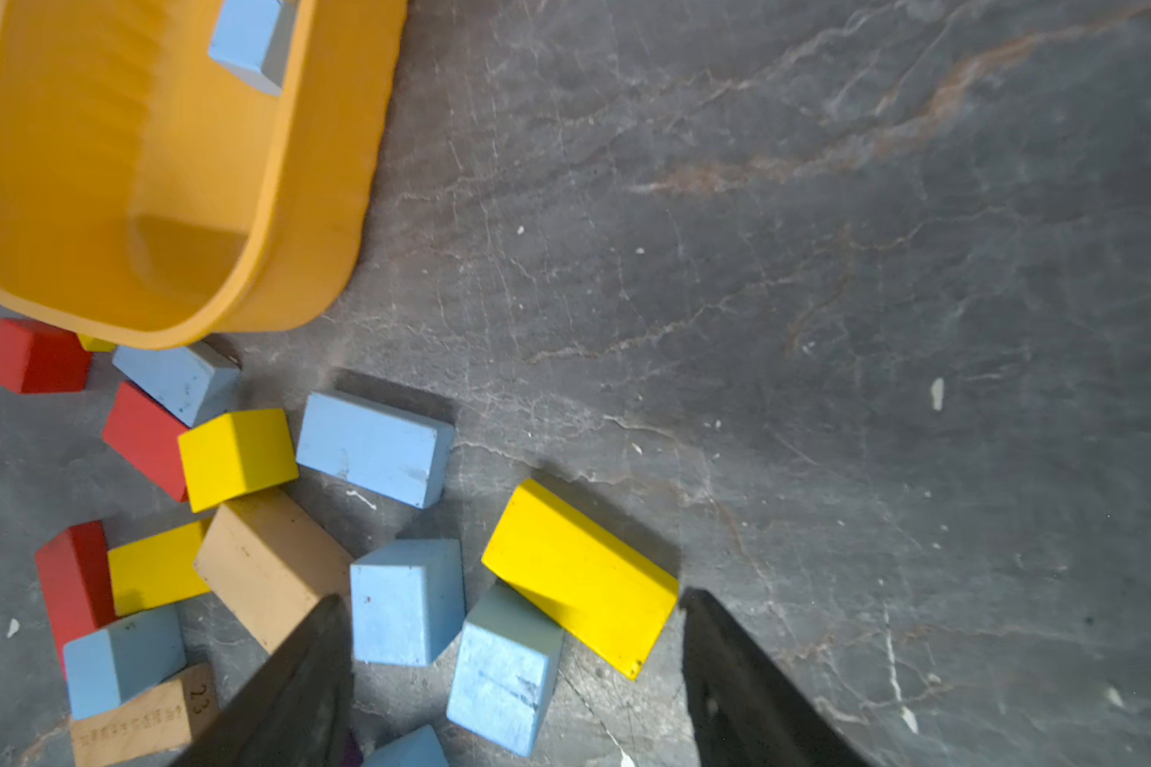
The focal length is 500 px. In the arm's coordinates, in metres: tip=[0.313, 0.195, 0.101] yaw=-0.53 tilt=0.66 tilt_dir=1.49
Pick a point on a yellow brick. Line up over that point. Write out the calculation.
Yellow brick: pixel (576, 575)
Where the gripper would land: (592, 520)
Offset right in the picture ≈ -0.004 m
Offset up in the picture ≈ -0.016 m
Picture right, in the arm's axes = (cos(yaw), sin(yaw)) = (cos(-0.53), sin(-0.53)) = (0.863, -0.506)
Picture up, in the arm's axes = (-sin(yaw), cos(yaw)) = (0.506, 0.863)
Move = offset right × picture right + offset up × picture up = -0.004 × (0.863, -0.506) + (-0.016) × (0.506, 0.863) = (-0.012, -0.012) m
Target = tip + move = (0.313, 0.195) + (-0.012, -0.012) = (0.301, 0.183) m
Length of the move = √((-0.012)² + (-0.012)²) = 0.017 m
Lined up to begin with (within 0.02 m)? 0.017 < 0.02, so yes
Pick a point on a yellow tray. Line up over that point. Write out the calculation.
Yellow tray: pixel (318, 155)
Where the gripper would land: (592, 520)
Offset right in the picture ≈ -0.086 m
Offset up in the picture ≈ 0.114 m
Picture right, in the arm's axes = (cos(yaw), sin(yaw)) = (cos(-0.53), sin(-0.53)) = (0.863, -0.506)
Picture up, in the arm's axes = (-sin(yaw), cos(yaw)) = (0.506, 0.863)
Move = offset right × picture right + offset up × picture up = -0.086 × (0.863, -0.506) + 0.114 × (0.506, 0.863) = (-0.017, 0.142) m
Target = tip + move = (0.313, 0.195) + (-0.017, 0.142) = (0.296, 0.337) m
Length of the move = √((-0.017)² + 0.142²) = 0.143 m
Lined up to begin with (within 0.02 m)? 0.143 ≥ 0.02, so no
